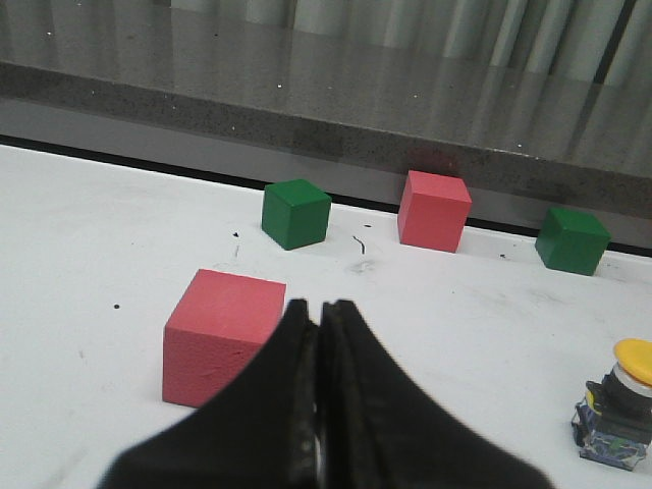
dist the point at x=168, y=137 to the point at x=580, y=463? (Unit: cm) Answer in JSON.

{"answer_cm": 49.1}

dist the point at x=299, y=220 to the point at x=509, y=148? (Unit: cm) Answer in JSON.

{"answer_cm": 25.7}

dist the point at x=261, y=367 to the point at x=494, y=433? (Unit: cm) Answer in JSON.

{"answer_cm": 28.5}

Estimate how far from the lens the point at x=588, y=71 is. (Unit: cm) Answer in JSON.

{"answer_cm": 107.2}

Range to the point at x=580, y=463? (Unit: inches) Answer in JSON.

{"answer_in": 12.2}

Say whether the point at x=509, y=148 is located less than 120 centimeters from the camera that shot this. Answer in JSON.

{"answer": true}

